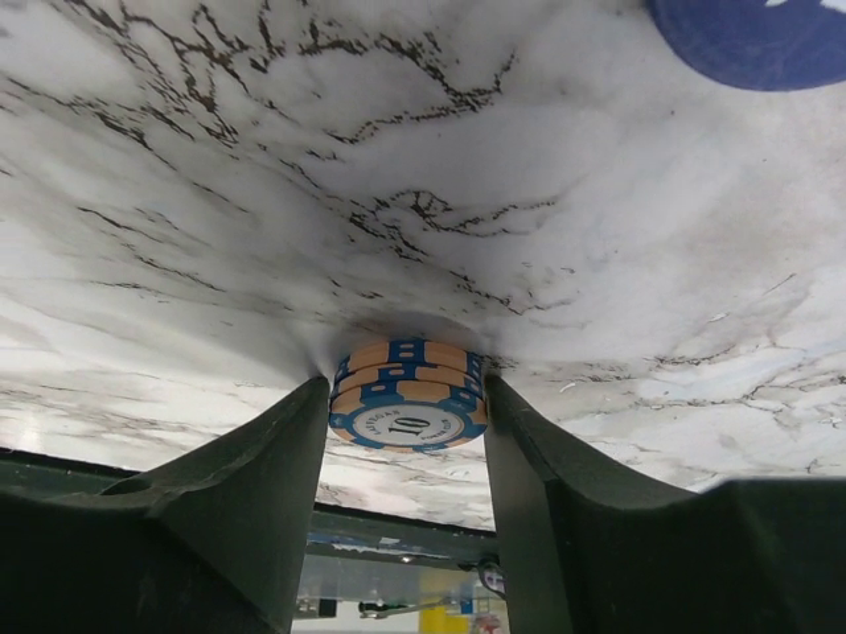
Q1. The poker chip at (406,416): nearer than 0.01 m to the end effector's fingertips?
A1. no

